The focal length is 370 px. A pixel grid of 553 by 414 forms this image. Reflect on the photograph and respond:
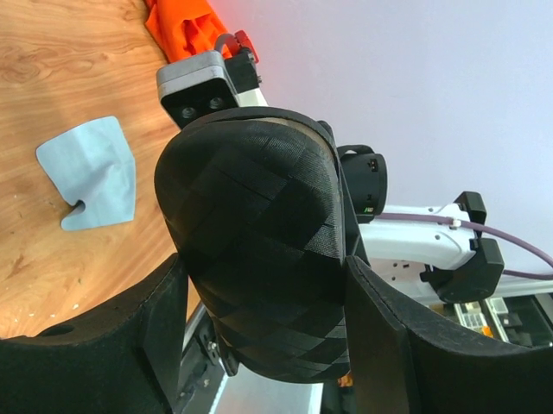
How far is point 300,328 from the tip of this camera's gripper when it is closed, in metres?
0.03

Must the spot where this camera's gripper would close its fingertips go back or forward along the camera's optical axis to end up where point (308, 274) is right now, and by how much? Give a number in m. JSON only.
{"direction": "back", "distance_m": 0.023}

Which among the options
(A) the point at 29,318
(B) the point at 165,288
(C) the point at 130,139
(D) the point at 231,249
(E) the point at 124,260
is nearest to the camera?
(B) the point at 165,288

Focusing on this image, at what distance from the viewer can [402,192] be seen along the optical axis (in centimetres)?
81.6

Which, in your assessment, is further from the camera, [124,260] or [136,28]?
[136,28]

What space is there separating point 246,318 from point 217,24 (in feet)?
2.30

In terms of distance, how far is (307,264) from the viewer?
0.12 meters

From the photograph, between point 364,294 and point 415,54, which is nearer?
point 364,294

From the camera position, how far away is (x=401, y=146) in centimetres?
77.5

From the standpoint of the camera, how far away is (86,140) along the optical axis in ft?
1.38

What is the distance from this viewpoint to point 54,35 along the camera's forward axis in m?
0.41

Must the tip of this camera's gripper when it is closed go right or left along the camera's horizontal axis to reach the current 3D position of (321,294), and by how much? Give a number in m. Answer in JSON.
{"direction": "right", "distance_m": 0.018}

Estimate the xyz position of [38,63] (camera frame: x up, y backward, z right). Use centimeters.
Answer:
(14.9, -38.1, -24.7)

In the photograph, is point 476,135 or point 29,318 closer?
point 29,318

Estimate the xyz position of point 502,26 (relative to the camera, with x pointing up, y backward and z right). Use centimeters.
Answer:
(31.5, -64.9, 39.3)

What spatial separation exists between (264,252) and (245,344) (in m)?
0.05

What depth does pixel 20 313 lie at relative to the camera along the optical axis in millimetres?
313

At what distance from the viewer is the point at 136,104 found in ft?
1.72

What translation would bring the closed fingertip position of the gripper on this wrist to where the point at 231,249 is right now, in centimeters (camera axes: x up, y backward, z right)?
(0.6, 2.6, -1.3)

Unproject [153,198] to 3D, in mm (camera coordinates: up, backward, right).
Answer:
(11, -521, -173)

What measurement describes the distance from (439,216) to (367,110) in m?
0.41

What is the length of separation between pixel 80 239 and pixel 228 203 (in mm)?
335

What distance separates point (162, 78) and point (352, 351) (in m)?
0.18

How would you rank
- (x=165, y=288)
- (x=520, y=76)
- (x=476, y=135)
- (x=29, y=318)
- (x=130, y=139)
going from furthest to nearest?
(x=476, y=135) → (x=520, y=76) → (x=130, y=139) → (x=29, y=318) → (x=165, y=288)

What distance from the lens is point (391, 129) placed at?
766mm

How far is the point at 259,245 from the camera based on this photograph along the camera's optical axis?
121 mm

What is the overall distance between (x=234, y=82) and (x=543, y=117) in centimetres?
70.3
